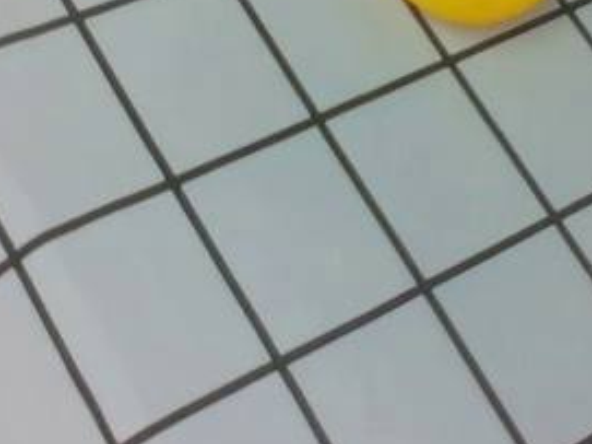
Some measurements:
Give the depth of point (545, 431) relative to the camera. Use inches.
11.8 inches
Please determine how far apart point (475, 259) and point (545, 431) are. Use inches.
1.7 inches
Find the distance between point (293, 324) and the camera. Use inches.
11.7 inches
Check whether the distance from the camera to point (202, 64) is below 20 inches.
Yes
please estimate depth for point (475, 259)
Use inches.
12.3 inches
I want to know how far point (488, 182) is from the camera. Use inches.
12.7 inches
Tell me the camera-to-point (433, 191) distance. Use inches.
12.5 inches
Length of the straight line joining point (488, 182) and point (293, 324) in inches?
2.4 inches
